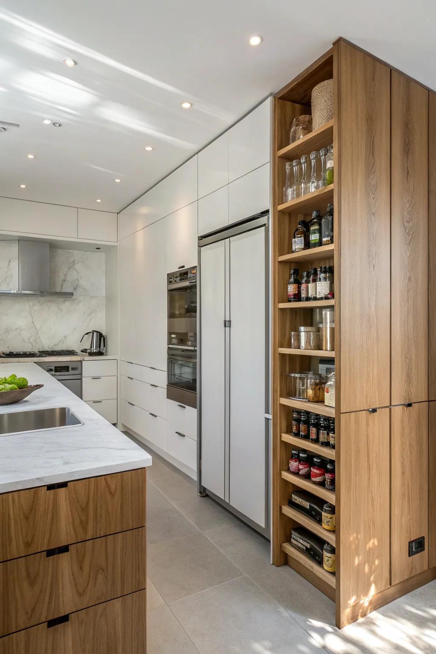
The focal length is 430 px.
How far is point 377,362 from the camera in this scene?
1.98 m

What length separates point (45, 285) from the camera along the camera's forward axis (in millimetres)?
4875

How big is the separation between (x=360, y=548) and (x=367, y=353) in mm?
866

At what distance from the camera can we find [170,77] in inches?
87.8

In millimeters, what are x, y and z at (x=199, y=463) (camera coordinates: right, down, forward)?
(-134, 1015, 3164)

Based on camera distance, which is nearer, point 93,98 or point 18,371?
point 93,98

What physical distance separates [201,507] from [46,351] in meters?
3.07

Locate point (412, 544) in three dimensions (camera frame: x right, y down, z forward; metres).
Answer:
(0.95, 1.07, 2.09)

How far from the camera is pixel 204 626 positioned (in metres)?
1.84

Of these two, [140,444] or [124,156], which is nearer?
[124,156]

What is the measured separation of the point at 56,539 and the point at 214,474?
71.6 inches

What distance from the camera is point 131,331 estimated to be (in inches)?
182

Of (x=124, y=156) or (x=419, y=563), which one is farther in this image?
(x=124, y=156)

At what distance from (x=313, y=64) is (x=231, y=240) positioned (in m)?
1.04

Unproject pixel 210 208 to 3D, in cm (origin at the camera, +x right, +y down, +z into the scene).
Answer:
(-5, -83, 300)

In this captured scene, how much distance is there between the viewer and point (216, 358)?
115 inches

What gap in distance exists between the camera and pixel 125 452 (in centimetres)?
142

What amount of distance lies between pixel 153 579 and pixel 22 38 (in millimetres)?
2666

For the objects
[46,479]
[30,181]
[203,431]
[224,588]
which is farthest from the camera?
[30,181]

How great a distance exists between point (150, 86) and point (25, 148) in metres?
1.34

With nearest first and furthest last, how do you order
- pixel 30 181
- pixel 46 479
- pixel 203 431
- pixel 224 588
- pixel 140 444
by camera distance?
pixel 46 479 < pixel 224 588 < pixel 203 431 < pixel 30 181 < pixel 140 444

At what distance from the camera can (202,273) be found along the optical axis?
3107 millimetres

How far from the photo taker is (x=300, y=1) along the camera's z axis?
167cm
